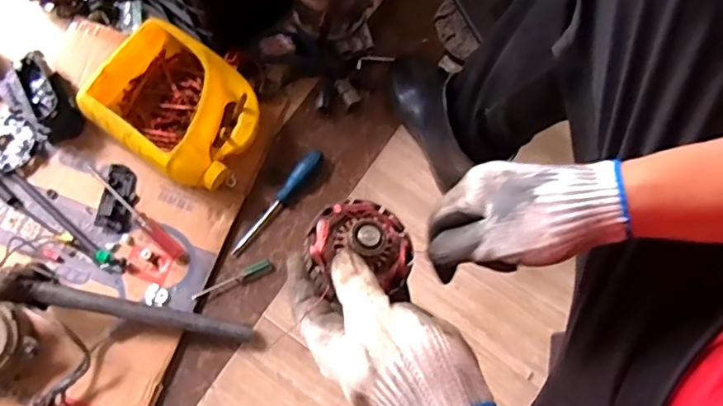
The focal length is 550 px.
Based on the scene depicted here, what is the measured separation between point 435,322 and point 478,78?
42.9 centimetres

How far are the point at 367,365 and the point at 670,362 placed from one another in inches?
9.95

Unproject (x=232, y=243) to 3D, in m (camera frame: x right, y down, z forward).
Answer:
(-0.193, 0.061, 0.827)

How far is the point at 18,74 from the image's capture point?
0.791 meters

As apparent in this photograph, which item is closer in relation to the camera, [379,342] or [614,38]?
[379,342]

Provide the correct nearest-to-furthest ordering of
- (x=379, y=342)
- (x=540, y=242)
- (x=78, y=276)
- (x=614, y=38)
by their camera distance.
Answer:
1. (x=379, y=342)
2. (x=540, y=242)
3. (x=614, y=38)
4. (x=78, y=276)

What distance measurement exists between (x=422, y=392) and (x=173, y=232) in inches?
23.38

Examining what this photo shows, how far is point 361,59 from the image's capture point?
91.5 centimetres

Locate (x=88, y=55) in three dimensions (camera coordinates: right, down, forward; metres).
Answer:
(-0.429, -0.232, 0.870)

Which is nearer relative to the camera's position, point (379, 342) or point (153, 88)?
point (379, 342)

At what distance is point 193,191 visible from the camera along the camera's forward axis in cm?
82.4

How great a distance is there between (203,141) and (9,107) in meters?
0.315

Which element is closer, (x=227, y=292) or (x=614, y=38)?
(x=614, y=38)

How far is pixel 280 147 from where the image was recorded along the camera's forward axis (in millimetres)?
877

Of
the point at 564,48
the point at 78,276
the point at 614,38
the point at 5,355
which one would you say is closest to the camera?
the point at 614,38

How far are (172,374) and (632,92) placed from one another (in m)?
0.674

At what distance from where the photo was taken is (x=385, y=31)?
0.959 meters

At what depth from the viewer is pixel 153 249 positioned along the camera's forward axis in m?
0.806

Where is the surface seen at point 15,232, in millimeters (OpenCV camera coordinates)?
(-501, 42, 800)

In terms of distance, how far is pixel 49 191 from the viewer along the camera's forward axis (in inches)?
32.41

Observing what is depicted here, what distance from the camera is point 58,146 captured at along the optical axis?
836 mm

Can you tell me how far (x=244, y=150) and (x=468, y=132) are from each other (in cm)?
32.2

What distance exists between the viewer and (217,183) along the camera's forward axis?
78.8cm
